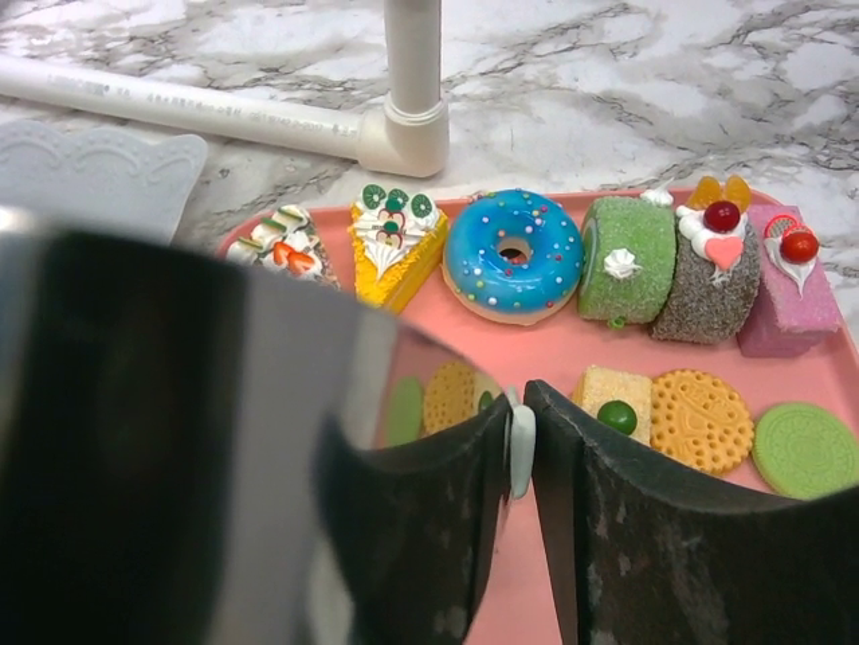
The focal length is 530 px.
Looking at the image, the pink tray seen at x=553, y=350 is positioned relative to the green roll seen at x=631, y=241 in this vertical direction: down.
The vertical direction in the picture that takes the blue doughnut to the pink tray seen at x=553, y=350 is down.
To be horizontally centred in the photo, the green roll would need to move left.
